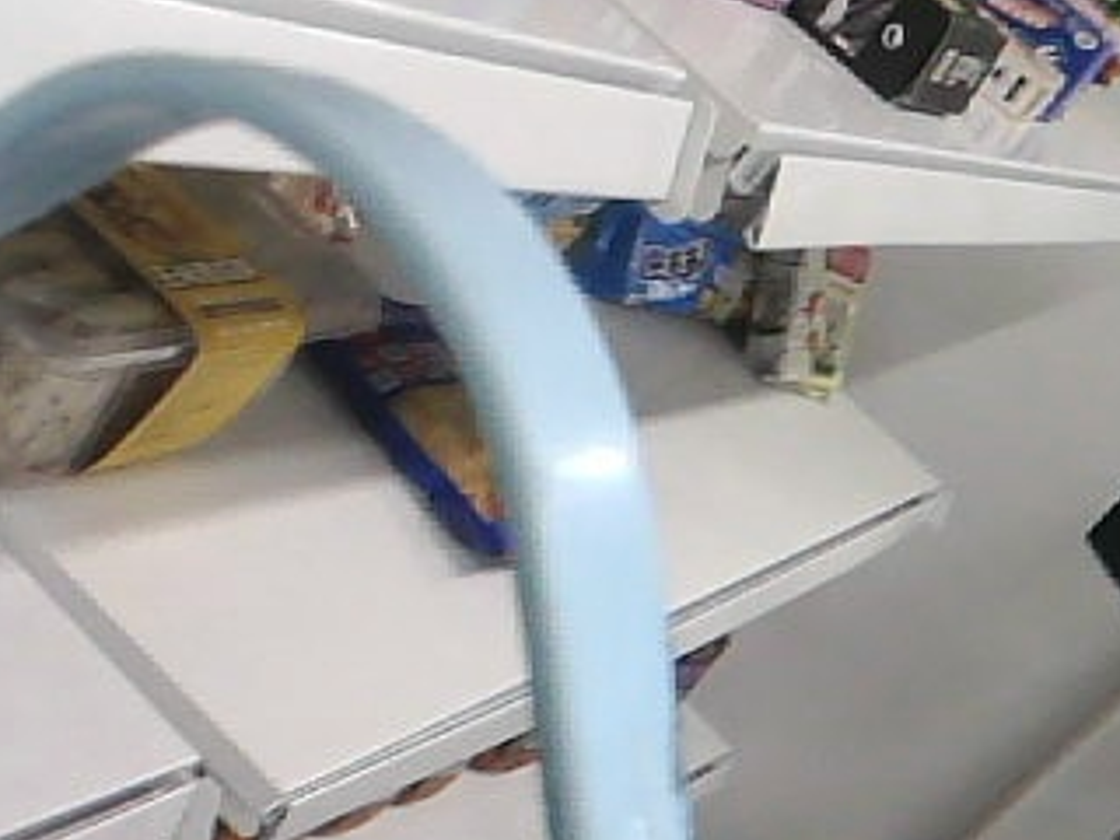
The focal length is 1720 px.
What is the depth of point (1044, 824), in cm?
154.9
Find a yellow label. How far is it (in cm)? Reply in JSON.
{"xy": [246, 323], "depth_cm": 70.2}
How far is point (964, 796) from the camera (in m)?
1.585
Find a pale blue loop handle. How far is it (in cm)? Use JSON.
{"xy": [470, 253], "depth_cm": 8.5}
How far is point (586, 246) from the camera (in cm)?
116.5
